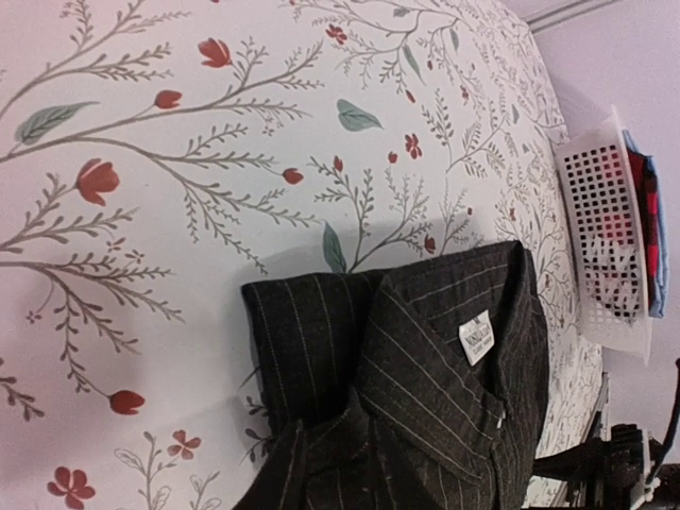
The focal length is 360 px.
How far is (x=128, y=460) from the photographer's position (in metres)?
0.10

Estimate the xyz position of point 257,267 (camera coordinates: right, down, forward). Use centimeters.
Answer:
(-3.0, 0.7, 13.8)

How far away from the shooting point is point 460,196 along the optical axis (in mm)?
239

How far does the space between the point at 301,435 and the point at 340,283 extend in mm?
70

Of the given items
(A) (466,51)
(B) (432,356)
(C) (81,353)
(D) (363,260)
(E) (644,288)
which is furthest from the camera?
(E) (644,288)

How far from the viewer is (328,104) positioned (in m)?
0.17

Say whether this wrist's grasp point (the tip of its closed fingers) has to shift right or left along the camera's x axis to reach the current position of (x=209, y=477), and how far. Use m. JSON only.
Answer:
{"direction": "left", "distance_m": 0.048}

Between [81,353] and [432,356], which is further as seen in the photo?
[432,356]

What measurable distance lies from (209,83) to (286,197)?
0.06 meters

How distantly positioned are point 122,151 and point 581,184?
47.8cm

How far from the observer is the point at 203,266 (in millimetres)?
124

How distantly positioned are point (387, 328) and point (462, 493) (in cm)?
11.3

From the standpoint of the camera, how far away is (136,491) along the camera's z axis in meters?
0.09

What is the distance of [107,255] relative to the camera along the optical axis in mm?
103

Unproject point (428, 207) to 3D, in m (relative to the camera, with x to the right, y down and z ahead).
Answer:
(0.056, -0.025, 0.213)

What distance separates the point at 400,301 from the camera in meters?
0.14

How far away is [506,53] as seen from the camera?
1.218ft

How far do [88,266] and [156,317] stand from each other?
0.095 feet

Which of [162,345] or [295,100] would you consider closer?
[162,345]

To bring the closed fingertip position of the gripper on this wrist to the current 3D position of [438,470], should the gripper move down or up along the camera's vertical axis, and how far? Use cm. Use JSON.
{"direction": "down", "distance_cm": 5.3}

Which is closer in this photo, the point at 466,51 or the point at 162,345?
the point at 162,345

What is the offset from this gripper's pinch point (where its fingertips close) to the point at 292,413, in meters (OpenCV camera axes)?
(-0.017, 0.010, 0.034)

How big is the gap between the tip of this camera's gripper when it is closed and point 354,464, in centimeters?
3.2

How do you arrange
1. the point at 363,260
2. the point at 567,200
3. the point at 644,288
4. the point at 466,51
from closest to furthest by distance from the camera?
the point at 363,260, the point at 466,51, the point at 644,288, the point at 567,200

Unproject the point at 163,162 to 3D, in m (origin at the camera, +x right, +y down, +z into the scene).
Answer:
(-0.062, -0.032, 0.118)

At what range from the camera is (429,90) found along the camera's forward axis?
0.768ft

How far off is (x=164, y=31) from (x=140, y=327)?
0.12 metres
